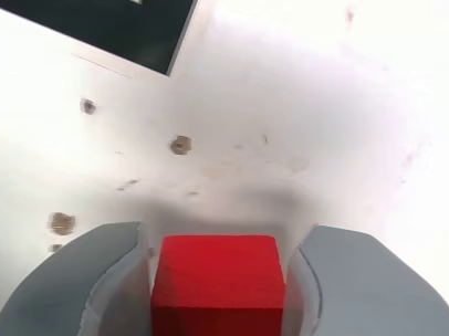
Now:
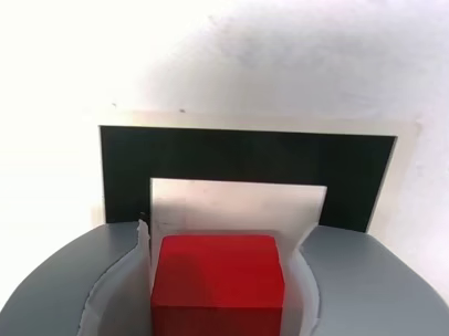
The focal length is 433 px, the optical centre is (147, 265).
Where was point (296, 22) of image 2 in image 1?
out of view
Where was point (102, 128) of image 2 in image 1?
out of view
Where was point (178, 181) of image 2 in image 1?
moved
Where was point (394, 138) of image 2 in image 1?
out of view
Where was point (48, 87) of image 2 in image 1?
out of view
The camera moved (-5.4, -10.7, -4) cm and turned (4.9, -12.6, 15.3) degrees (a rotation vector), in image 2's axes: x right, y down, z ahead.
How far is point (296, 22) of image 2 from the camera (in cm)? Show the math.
In image 1: out of view, so can't triangulate
Depth by eye ≈ 12.3 cm
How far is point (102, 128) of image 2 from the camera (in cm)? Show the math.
In image 1: out of view, so can't triangulate
Depth by eye ≈ 14.8 cm
